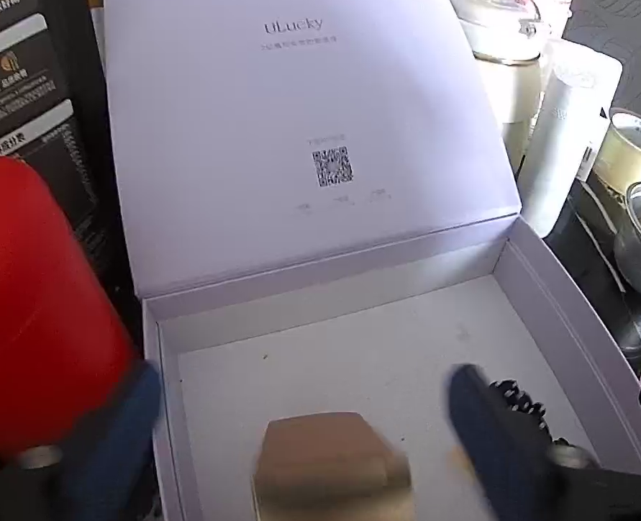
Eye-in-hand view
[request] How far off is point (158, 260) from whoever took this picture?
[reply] about 0.208 m
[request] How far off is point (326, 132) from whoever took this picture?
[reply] about 0.228 m
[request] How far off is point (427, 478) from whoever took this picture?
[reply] about 0.202 m
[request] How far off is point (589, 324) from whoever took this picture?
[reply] about 0.204 m
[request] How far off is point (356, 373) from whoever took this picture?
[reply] about 0.242 m
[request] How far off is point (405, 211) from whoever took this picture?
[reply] about 0.232 m
